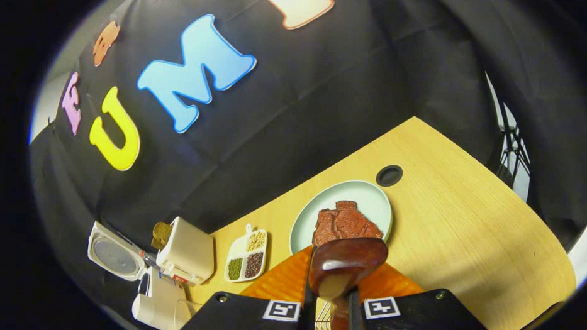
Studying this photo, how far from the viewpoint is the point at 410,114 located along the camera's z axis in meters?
0.535

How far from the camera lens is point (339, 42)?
17.41 inches

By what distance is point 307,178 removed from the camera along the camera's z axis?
0.672 m

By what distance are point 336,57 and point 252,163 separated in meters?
0.440

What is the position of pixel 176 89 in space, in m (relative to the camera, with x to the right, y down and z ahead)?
(-0.384, -0.261, 0.524)

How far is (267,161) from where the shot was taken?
64.3 cm

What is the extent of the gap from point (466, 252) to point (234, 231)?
60.5cm

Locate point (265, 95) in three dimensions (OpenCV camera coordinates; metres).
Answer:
(-0.086, -0.221, 0.541)

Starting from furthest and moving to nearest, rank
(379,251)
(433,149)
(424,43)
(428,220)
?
(424,43), (433,149), (428,220), (379,251)

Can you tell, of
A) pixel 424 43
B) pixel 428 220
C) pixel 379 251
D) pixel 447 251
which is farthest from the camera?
pixel 424 43

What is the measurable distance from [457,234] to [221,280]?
0.553 m

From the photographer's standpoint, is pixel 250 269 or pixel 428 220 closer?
pixel 428 220

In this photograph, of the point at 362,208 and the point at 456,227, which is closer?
the point at 456,227

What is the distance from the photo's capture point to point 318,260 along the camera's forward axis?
0.078 meters

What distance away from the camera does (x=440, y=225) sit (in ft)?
0.705

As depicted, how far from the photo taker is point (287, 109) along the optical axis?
1.834 ft

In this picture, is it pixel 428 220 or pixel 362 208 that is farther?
pixel 362 208

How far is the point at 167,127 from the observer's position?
578mm

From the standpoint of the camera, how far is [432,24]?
32.0cm

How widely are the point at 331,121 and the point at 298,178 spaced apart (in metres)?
0.242

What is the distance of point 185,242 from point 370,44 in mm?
824

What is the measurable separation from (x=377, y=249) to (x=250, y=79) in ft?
1.866

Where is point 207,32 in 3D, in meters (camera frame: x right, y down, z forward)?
(-0.285, -0.439, 0.441)
